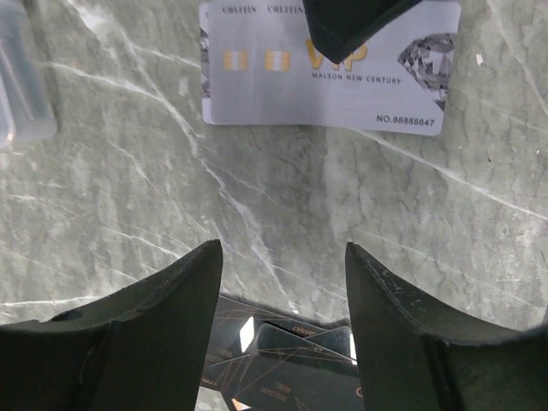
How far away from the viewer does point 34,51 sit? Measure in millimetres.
197 millimetres or so.
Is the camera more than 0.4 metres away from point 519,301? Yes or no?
No.
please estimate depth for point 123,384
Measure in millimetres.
69 millimetres, roughly.
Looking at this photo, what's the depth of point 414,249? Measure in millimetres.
It's about 176 millimetres away.
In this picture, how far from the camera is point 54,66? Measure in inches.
7.8 inches from the camera.
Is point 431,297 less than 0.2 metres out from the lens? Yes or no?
Yes.
